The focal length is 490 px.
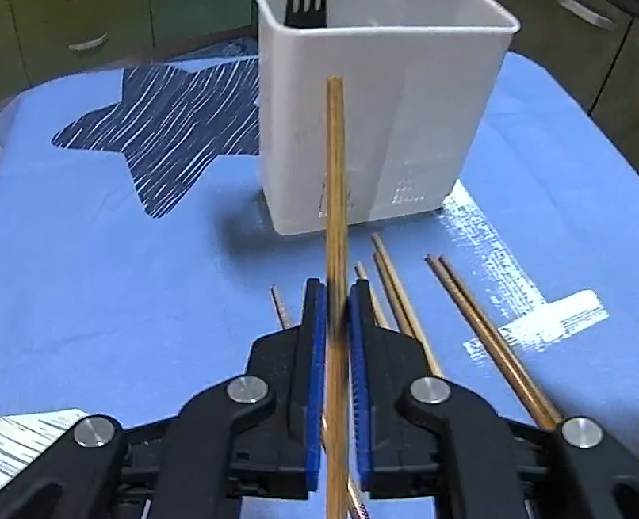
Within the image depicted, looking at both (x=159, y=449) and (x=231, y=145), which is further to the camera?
(x=231, y=145)

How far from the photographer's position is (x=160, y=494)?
0.200 feet

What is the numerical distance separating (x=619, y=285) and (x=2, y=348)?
17.20 inches

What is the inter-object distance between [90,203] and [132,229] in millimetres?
45

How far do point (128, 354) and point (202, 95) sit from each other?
0.26 metres

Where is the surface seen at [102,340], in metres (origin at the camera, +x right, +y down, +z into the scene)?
(-0.131, 0.053, 0.274)

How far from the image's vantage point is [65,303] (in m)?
0.28

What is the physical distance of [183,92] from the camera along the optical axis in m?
0.42

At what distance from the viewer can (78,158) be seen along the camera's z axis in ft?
1.18

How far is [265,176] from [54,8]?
1.40 metres

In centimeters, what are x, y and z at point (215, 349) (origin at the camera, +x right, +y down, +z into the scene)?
(-6.1, 5.4, 28.1)

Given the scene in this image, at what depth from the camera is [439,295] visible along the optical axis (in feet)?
1.04

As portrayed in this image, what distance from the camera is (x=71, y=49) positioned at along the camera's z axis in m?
1.37

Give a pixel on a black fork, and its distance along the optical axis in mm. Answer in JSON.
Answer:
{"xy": [306, 1], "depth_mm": 250}

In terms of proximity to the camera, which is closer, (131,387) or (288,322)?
(131,387)

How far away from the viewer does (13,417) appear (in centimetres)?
23.5

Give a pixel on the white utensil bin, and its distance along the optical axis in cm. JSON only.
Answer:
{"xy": [388, 100], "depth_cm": 25.3}

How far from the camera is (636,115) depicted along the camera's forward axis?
69.1 centimetres

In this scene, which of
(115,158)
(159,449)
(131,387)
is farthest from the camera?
(115,158)
